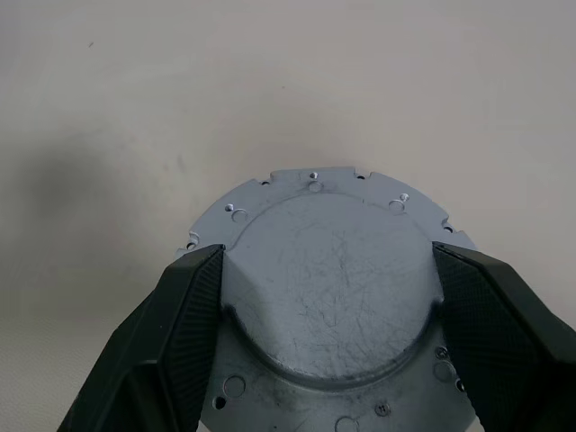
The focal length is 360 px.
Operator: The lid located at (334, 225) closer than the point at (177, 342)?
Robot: nope
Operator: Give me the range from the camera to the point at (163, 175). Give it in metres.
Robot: Depth: 0.161 m.
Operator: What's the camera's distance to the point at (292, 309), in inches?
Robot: Maybe 3.4 in.
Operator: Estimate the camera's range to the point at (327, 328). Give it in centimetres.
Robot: Somewhere near 8.3 cm.
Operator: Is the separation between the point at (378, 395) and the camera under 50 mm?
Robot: nope
